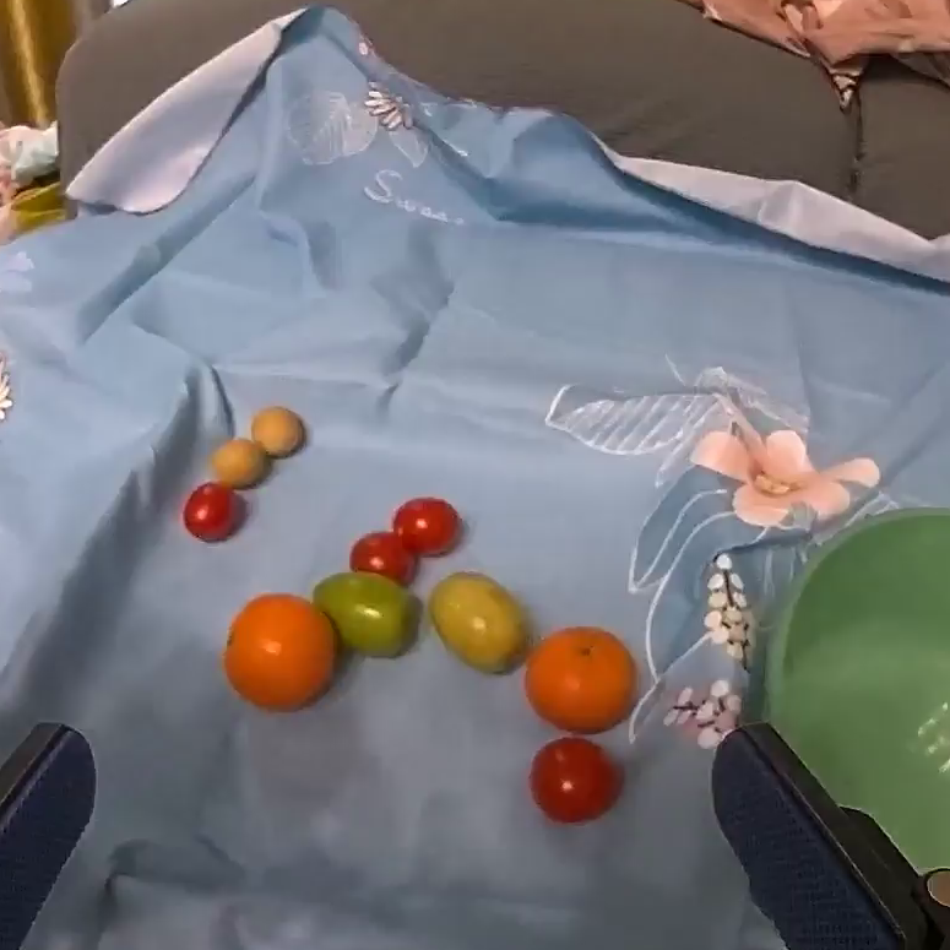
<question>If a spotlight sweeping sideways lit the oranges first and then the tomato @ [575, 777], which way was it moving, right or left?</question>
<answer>right</answer>
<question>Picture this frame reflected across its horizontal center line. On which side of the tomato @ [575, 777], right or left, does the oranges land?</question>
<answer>left</answer>
